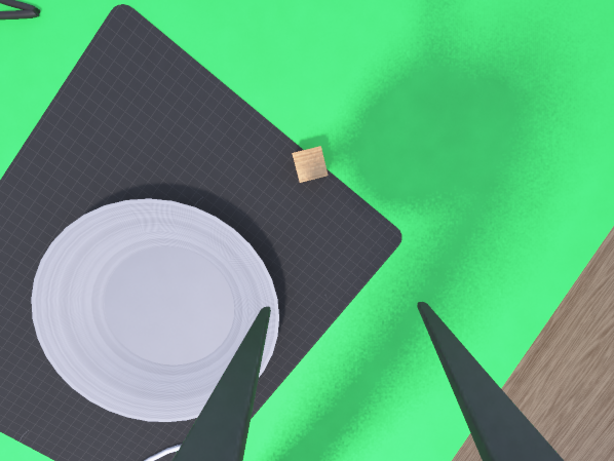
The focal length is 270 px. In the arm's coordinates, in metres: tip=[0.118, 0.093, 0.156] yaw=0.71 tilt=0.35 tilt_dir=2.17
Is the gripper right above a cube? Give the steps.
Cube: at (310, 164)
Going straight down, the gripper lands at: (326, 245)
Gap right in the picture ≈ -0.013 m
Gap up in the picture ≈ 0.073 m
Picture right, in the arm's axes = (cos(yaw), sin(yaw)) = (cos(0.71), sin(0.71)) = (0.758, 0.652)
Picture up, in the arm's axes = (-sin(yaw), cos(yaw)) = (-0.652, 0.758)
Move = gap right * picture right + gap up * picture up = -0.013 * (0.758, 0.652) + 0.073 * (-0.652, 0.758) = (-0.057, 0.047) m
Target = tip + move = (0.118, 0.093) + (-0.057, 0.047) = (0.061, 0.140) m
Distance to move = sqrt((-0.057)^2 + 0.047^2) = 0.074 m
Lined up (within 0.02 m)? 0.074 >= 0.02, so no
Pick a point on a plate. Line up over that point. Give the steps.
Plate: at (149, 306)
Going straight down, the gripper lands at: (326, 245)
Gap right in the picture ≈ -0.166 m
Gap up in the picture ≈ -0.050 m
Picture right, in the arm's axes = (cos(yaw), sin(yaw)) = (cos(0.71), sin(0.71)) = (0.758, 0.652)
Picture up, in the arm's axes = (-sin(yaw), cos(yaw)) = (-0.652, 0.758)
Move = gap right * picture right + gap up * picture up = -0.166 * (0.758, 0.652) + (-0.050) * (-0.652, 0.758) = (-0.093, -0.146) m
Target = tip + move = (0.118, 0.093) + (-0.093, -0.146) = (0.025, -0.053) m
Distance to move = sqrt((-0.093)^2 + (-0.146)^2) = 0.173 m
Lined up already (within 0.02 m)? 0.173 >= 0.02, so no
